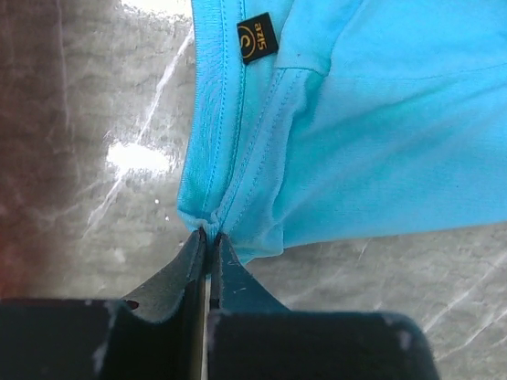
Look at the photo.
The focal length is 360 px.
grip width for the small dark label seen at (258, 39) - 0.015 m.
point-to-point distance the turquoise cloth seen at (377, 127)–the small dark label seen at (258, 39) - 0.066 m.
